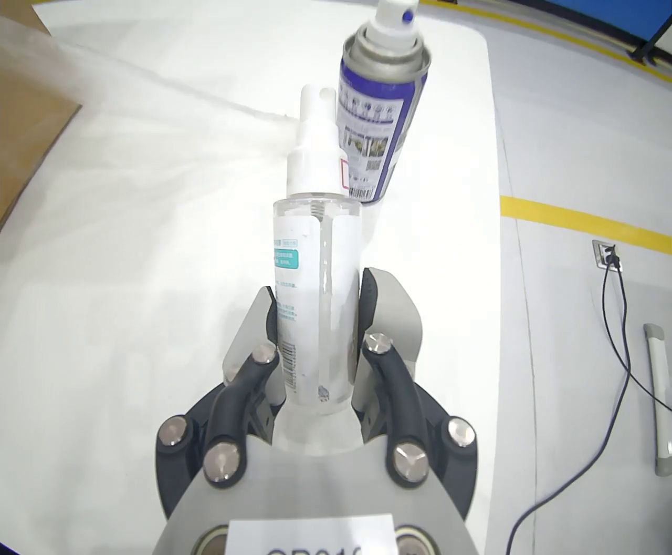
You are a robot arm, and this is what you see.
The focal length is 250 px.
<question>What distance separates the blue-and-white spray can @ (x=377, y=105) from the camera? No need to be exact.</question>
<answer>0.12 m</answer>
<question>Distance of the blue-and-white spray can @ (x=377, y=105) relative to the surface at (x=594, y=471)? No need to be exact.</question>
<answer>1.12 m</answer>
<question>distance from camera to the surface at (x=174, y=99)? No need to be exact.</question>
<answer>0.23 m</answer>
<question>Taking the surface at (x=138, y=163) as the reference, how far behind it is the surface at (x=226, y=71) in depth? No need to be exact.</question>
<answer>0.04 m</answer>
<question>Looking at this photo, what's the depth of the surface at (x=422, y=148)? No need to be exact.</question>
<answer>0.22 m</answer>
